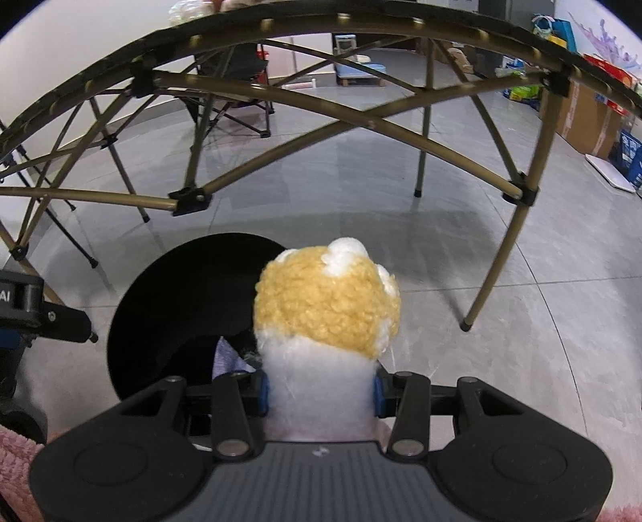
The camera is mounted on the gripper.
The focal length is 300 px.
Of the spot at <525, 77> and the spot at <222, 288>, the one with the larger depth is the spot at <222, 288>.
From the viewpoint of this photo, the spot at <534, 301> is 54.9 cm away.
From the camera's viewpoint, the closer of the spot at <376, 173> and the spot at <129, 413> is the spot at <129, 413>.
The distance from the spot at <534, 301> to the spot at <557, 164> is 94.4 cm.
The estimated depth of the spot at <557, 164> from the camera is 95.8 cm.
